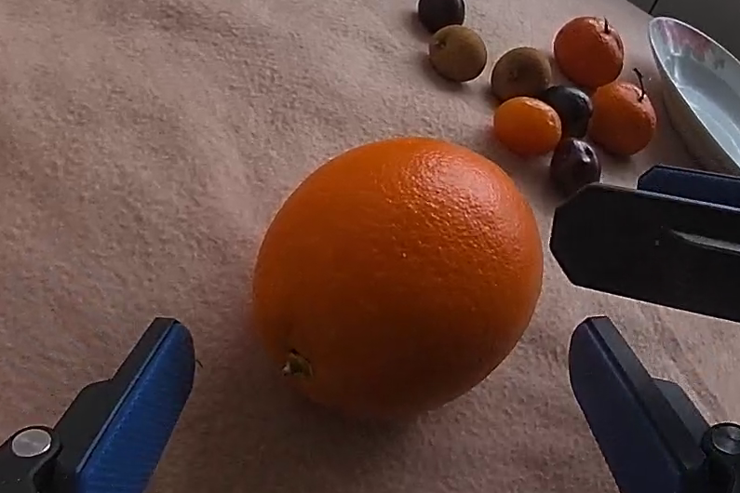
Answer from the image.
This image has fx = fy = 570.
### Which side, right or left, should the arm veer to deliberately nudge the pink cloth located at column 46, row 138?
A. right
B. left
B. left

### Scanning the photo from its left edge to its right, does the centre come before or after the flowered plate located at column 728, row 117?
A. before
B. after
A. before

